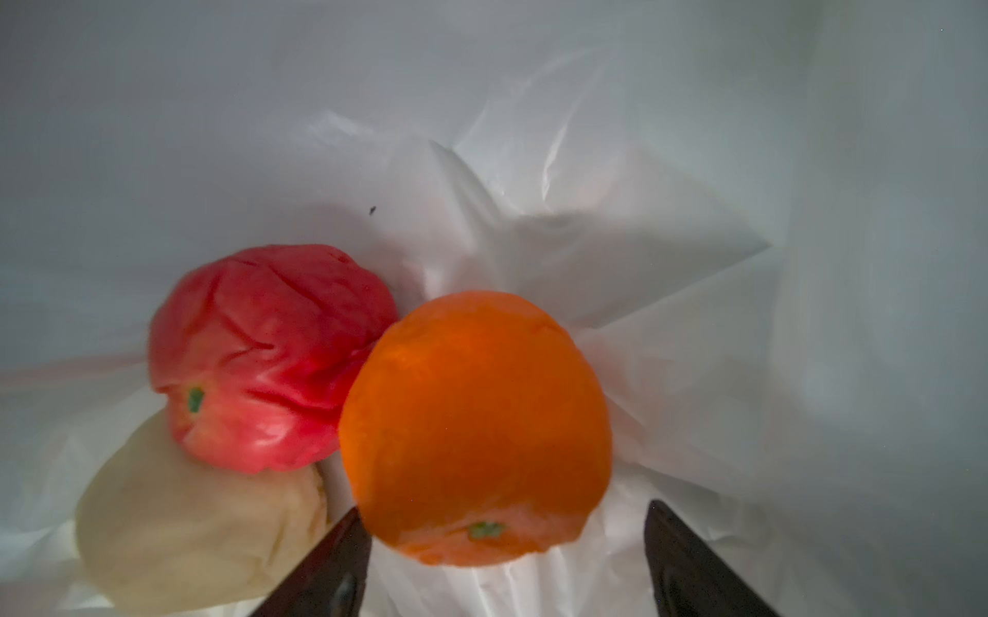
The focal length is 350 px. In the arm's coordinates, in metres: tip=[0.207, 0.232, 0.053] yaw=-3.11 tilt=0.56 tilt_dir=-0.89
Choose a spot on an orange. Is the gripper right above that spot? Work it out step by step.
Orange: pixel (476, 427)
Going straight down, the gripper lands at: (498, 519)
Offset right in the picture: about 0.002 m
Offset up in the picture: about 0.029 m
Picture right, in the arm's axes = (cos(yaw), sin(yaw)) = (cos(-3.11), sin(-3.11)) = (-1.000, -0.032)
Picture up, in the arm's axes = (-sin(yaw), cos(yaw)) = (0.032, -1.000)
Move = offset right * picture right + offset up * picture up = 0.002 * (-1.000, -0.032) + 0.029 * (0.032, -1.000) = (-0.001, -0.029) m
Goal = tip + move = (0.207, 0.232) + (-0.001, -0.029) = (0.206, 0.203) m
Distance to move = sqrt((-0.001)^2 + (-0.029)^2) = 0.029 m
Lined up (within 0.02 m)? 0.029 >= 0.02, so no
